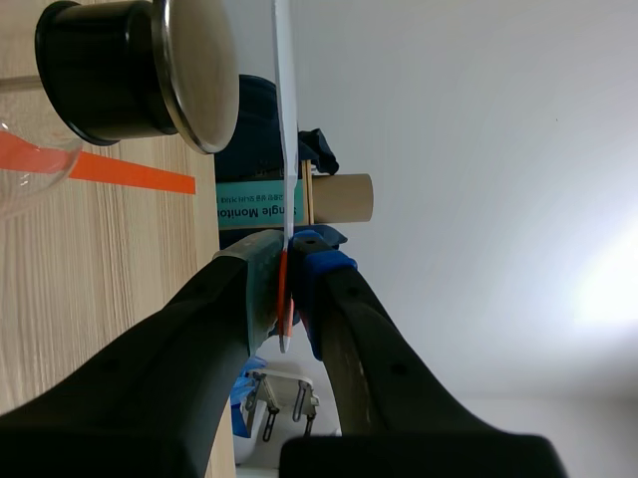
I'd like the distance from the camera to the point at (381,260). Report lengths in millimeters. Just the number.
1392
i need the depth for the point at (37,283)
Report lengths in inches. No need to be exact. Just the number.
9
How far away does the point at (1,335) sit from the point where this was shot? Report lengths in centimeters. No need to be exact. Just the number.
21
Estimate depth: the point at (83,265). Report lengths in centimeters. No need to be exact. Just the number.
26
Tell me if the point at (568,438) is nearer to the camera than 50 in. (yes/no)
no
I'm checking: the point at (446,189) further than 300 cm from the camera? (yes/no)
no
